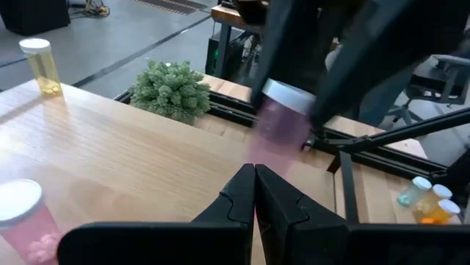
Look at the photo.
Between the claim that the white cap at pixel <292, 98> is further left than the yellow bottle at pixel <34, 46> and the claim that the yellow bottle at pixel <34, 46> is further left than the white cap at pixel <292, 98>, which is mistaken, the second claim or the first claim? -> the first claim
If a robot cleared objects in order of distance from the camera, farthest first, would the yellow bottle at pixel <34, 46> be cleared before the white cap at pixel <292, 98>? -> yes
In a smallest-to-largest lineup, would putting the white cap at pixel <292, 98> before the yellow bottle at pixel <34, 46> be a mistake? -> no
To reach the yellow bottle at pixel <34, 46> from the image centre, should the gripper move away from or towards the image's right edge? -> away from
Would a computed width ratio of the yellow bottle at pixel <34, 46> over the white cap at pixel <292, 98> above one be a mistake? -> no
